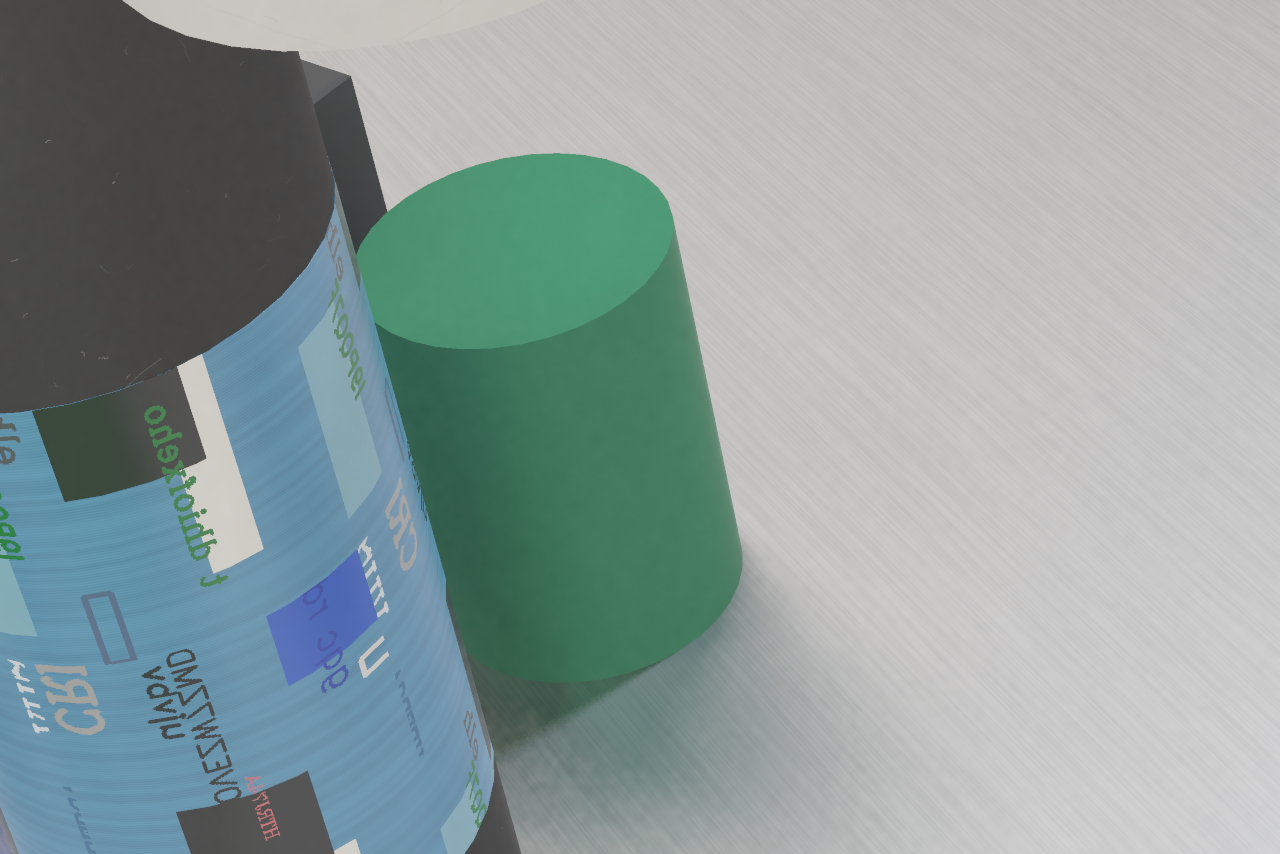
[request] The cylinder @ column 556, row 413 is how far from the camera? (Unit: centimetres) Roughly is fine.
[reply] 59
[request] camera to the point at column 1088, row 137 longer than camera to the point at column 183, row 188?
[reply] Yes
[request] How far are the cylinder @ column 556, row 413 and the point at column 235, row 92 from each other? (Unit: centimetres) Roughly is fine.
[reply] 15
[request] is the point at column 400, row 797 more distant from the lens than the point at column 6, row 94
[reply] Yes
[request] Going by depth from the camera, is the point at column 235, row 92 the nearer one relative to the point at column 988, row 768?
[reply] Yes
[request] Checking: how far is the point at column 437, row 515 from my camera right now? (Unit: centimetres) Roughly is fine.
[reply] 62
